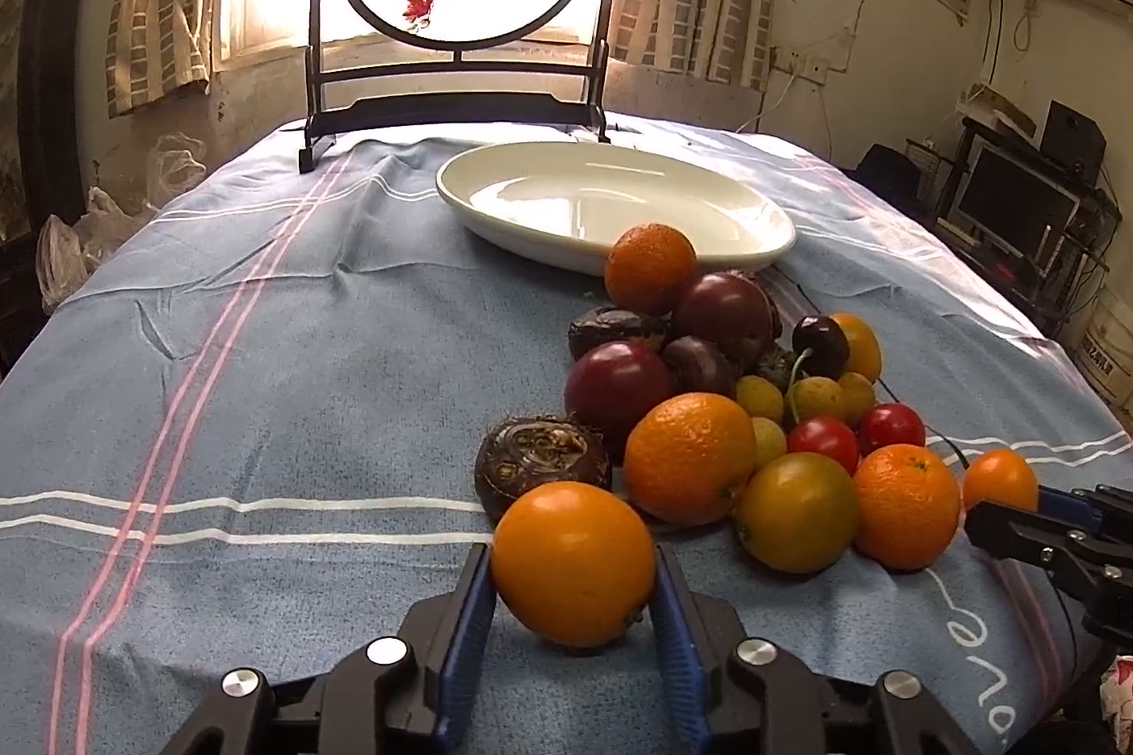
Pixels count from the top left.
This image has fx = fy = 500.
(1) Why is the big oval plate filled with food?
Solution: It isn't; the plate is empty.
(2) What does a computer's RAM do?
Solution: Temporarily holds data in use
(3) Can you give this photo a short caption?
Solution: Robot gripper picking up fruit
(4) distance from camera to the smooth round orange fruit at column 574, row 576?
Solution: 9.9 cm
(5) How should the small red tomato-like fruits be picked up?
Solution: Gently, so they don't get squashed.
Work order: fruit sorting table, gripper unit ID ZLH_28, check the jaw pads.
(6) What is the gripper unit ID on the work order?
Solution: ZLH_28
